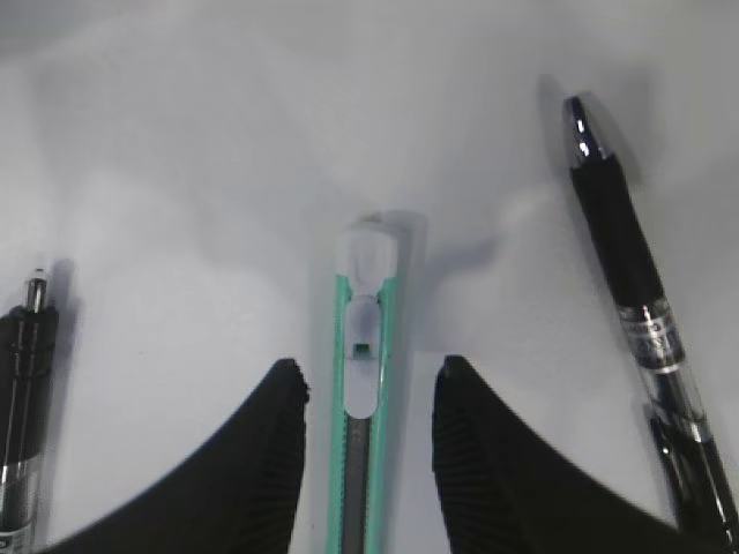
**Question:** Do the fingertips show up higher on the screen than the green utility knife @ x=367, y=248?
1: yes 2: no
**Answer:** 2

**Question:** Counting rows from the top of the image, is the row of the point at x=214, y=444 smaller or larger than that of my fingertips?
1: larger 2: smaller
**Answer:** 1

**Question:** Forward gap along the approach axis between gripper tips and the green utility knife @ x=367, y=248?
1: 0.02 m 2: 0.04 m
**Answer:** 2

